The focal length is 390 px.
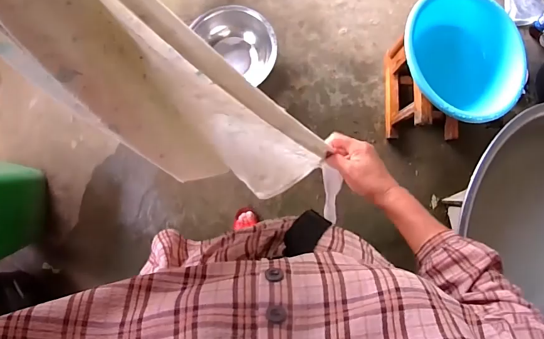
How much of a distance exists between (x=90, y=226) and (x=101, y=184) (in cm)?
18.3

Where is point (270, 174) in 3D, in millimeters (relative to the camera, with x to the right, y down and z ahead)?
(-3, 9, 744)

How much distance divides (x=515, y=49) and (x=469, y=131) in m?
0.449

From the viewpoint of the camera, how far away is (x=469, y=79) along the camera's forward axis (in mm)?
922

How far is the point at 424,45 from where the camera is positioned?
862mm

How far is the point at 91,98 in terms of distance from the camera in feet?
1.096

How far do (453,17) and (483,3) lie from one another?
0.102 metres

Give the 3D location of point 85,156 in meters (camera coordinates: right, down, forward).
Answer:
(-0.732, -0.027, 1.397)

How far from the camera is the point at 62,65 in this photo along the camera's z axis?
0.915 feet

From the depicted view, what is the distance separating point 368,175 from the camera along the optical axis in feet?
1.728

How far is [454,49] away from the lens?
0.926 meters

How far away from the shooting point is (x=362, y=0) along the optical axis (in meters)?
1.406

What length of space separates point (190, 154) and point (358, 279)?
1.192 feet

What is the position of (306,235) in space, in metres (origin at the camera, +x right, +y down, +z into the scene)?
(0.034, 0.066, 0.381)

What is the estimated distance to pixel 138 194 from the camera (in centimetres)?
139.2

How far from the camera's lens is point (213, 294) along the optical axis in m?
0.236
